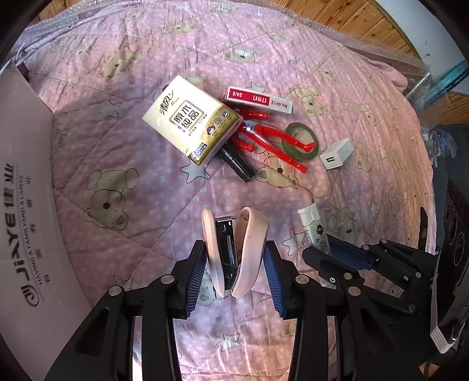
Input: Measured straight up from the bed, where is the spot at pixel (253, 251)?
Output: 6.0 cm
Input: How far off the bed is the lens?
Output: 16.2 cm
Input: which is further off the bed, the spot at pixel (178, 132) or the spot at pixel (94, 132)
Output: the spot at pixel (178, 132)
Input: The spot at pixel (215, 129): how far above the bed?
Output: 3.5 cm
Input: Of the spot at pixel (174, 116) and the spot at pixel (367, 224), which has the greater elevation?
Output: the spot at pixel (174, 116)
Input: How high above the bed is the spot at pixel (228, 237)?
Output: 5.8 cm
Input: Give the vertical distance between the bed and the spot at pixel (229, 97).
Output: 3.4 cm
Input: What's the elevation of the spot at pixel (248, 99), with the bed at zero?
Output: 3.4 cm
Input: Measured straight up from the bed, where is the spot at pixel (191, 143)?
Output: 2.6 cm
